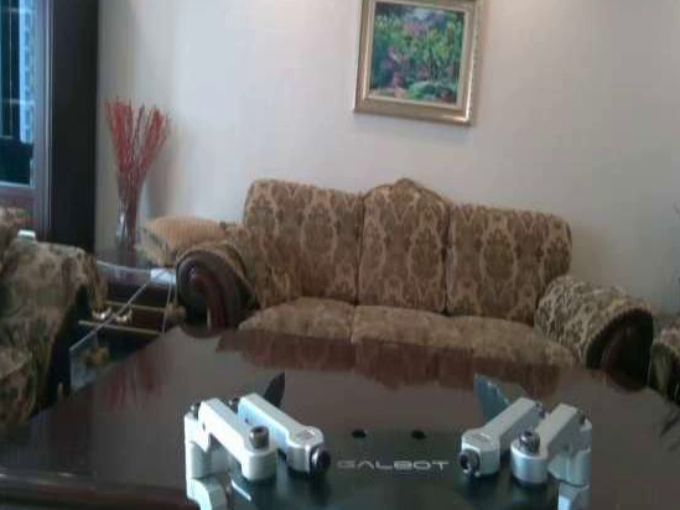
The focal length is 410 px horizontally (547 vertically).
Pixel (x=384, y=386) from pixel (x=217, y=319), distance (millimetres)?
1037 millimetres

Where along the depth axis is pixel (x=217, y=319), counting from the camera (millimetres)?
1932 millimetres

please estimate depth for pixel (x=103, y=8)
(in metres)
2.820 metres

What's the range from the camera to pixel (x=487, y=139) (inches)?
105.8 inches

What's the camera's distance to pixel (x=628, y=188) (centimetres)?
262.7 centimetres

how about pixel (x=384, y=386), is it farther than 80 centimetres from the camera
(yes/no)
yes

